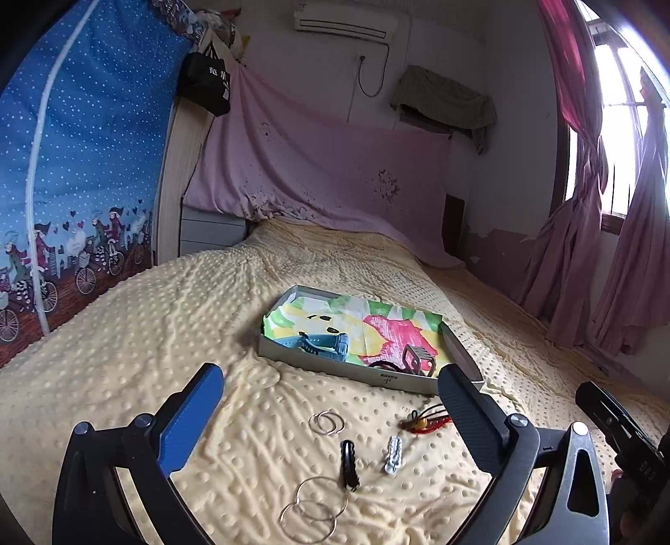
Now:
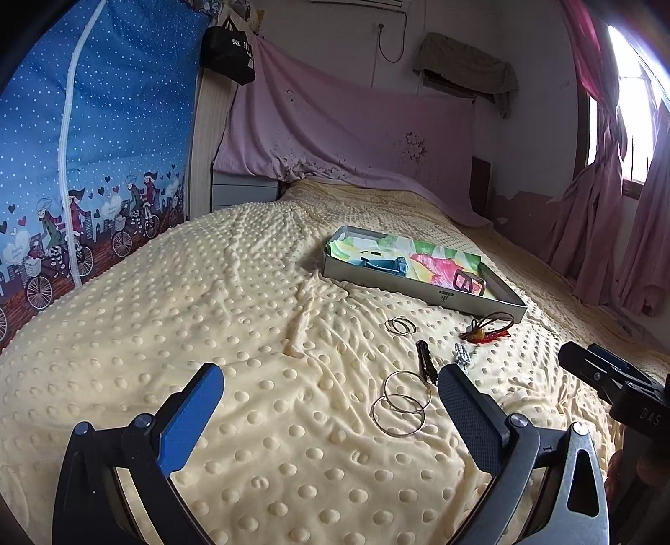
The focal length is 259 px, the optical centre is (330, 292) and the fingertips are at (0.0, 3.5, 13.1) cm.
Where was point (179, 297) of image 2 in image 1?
[112, 377]
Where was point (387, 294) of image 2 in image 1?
[321, 380]
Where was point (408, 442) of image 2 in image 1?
out of view
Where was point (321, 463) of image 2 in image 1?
out of view
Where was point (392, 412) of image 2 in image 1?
[301, 518]
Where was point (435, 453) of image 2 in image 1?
out of view
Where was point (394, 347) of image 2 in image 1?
[314, 449]
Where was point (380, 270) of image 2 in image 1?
[317, 351]
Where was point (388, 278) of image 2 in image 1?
[324, 362]
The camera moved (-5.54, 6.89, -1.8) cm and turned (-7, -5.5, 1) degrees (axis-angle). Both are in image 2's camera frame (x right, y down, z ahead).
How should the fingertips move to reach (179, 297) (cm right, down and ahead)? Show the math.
Same point in image 1: (112, 377)
Lens distortion: too large to triangulate
Estimated depth ≈ 25.5 cm
Right of the camera ≈ -17.1 cm
Down from the camera ≈ 0.5 cm
From the fingertips = (right, down, depth) - fingertips = (-17.1, 0.5, 25.5) - (0.0, 3.5, 13.1) = (-17.1, -3.0, 12.4) cm
Would the fingertips close on that exact spot? no
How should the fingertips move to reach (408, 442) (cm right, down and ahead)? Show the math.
Same point in image 1: out of view, so can't triangulate
Estimated depth ≈ 15.9 cm
Right of the camera ≈ 5.6 cm
Down from the camera ≈ 10.9 cm
From the fingertips = (right, down, depth) - fingertips = (5.6, 10.9, 15.9) - (0.0, 3.5, 13.1) = (5.6, 7.4, 2.8) cm
Would the fingertips close on that exact spot? no
